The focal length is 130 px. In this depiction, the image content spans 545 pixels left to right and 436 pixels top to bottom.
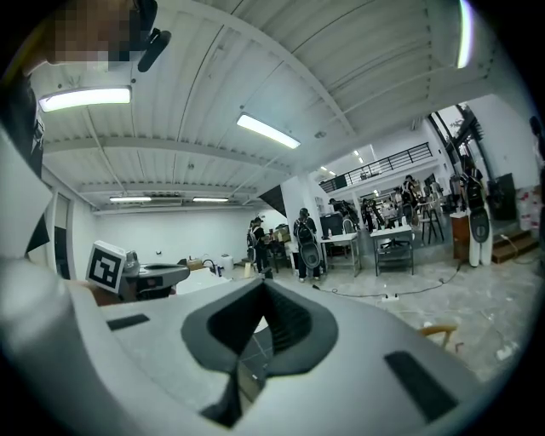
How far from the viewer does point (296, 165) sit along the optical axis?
3202mm

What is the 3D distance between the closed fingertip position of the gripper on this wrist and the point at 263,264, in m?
3.467

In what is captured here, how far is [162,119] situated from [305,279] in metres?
3.750

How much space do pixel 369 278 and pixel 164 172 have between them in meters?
4.645

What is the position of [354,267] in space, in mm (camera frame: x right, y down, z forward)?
(1647, 944, 2040)

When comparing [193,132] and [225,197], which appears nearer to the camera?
[193,132]

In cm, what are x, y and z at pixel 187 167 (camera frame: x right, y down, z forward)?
(-175.6, -111.8, 249.5)

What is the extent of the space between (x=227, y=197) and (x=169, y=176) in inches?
78.32

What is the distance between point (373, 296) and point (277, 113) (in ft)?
9.717

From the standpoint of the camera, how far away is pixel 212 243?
461.5 centimetres

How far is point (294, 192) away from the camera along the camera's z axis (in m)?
3.875

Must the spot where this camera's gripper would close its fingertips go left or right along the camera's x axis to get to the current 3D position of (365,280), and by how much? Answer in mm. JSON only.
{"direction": "right", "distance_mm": 1696}

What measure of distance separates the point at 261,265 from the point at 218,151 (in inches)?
113.42

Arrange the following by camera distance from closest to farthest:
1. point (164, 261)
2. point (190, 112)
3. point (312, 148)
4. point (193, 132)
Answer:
1. point (190, 112)
2. point (193, 132)
3. point (312, 148)
4. point (164, 261)

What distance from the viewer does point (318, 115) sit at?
1.700 meters

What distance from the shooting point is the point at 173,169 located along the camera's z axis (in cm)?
240.0

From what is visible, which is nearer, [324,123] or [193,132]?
[193,132]

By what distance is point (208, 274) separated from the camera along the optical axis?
2.193 metres

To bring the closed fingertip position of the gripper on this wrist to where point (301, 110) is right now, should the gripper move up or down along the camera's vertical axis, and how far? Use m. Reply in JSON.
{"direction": "up", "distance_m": 1.692}

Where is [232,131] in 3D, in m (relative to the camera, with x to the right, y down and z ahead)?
(-0.572, -1.423, 1.858)

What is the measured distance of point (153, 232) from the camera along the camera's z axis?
358.7 cm

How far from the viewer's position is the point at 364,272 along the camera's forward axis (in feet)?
6.661

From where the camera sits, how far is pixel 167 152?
187.7cm

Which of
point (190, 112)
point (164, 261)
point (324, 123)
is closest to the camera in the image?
point (190, 112)

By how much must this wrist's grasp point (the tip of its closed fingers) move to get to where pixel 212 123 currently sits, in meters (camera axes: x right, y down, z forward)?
(-0.804, -1.469, 1.479)

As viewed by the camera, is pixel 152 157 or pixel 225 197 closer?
pixel 152 157

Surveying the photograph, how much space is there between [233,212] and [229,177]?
201.3 centimetres
